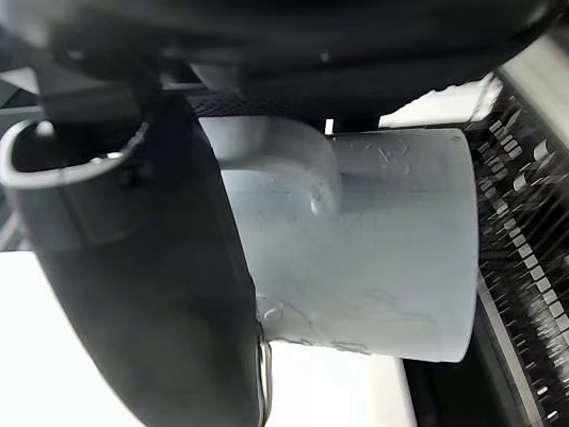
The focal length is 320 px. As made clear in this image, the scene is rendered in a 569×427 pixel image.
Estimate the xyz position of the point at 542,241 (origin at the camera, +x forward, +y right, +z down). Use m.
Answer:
(0.504, 0.401, 0.043)

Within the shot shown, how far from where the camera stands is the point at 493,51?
51 mm

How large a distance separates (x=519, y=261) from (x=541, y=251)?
3.3 centimetres

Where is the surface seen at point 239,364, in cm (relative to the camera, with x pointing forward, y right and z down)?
(6.8, -1.0, 3.2)

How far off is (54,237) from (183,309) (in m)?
0.023

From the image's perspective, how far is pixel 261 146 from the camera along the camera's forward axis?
0.071 metres

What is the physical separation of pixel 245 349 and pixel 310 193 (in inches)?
1.51

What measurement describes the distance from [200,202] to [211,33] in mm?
26

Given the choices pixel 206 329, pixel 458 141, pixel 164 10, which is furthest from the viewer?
pixel 458 141

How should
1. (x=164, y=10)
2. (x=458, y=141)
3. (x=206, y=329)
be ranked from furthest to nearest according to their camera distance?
(x=458, y=141)
(x=206, y=329)
(x=164, y=10)

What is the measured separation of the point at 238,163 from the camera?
0.229 ft

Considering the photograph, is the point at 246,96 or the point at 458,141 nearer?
the point at 246,96

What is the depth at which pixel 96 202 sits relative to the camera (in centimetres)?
4.7

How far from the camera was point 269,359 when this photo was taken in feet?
0.287

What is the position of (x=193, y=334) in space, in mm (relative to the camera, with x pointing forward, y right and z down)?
(60, -17, 23)

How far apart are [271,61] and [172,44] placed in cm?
1.4

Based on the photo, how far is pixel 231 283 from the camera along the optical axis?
0.062m

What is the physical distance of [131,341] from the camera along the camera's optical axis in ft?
0.188

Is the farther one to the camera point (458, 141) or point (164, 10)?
point (458, 141)

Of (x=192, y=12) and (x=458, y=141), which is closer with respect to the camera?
(x=192, y=12)

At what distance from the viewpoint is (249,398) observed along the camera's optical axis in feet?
0.237

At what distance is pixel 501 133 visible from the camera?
0.598 meters
